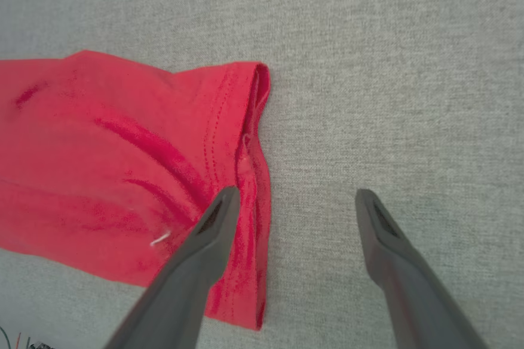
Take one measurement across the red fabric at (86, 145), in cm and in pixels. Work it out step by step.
Real span: about 13.8 cm
Endpoints: (78, 268), (93, 52)
Span in pixels = sqrt((93 - 78)^2 + (268 - 52)^2) = 217 px
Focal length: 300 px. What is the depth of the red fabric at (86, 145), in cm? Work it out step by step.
Depth = focal length * real span / span in pixels = 300 * 13.8 / 217 = 19.1 cm
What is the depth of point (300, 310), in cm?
15.0
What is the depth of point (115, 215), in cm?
18.2
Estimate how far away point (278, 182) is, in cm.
15.2
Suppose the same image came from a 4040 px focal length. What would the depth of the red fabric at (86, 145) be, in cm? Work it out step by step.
Depth = focal length * real span / span in pixels = 4040 * 13.8 / 217 = 256.9 cm
